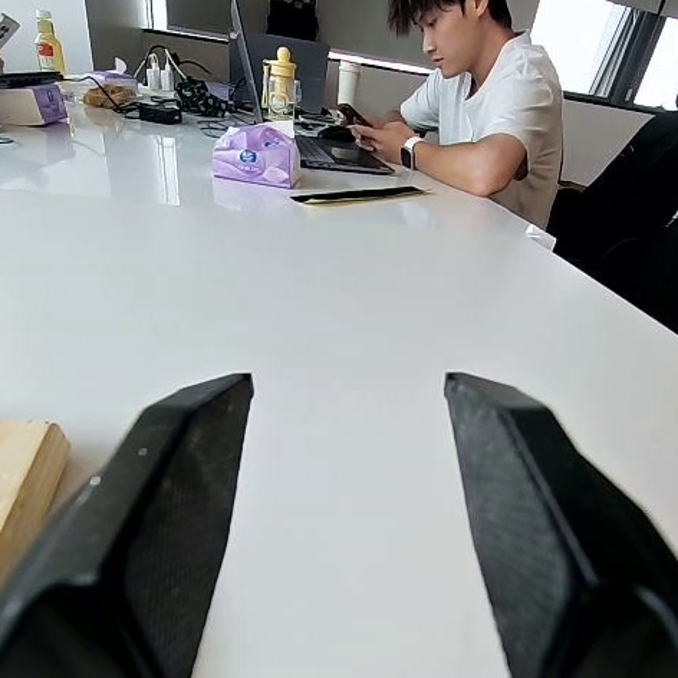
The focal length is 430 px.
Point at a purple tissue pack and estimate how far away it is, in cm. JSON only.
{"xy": [256, 152], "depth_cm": 61.1}
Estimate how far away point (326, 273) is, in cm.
39.7
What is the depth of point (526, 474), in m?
0.06
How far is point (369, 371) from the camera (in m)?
0.28
